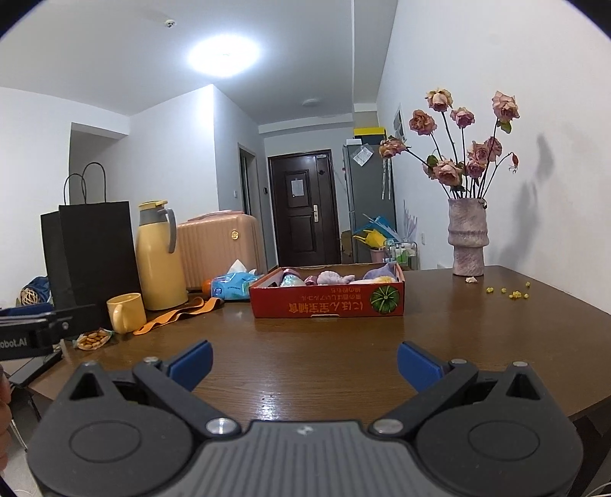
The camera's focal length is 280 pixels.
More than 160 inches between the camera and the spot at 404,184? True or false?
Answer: false
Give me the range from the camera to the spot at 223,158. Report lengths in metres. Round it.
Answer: 3.14 metres, roughly.
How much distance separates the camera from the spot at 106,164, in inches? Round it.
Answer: I'd say 121 inches.
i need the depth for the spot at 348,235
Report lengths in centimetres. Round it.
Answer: Somewhere near 462 centimetres.
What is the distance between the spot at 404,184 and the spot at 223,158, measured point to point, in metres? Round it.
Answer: Approximately 2.12 metres.
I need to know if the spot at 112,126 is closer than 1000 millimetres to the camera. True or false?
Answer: false
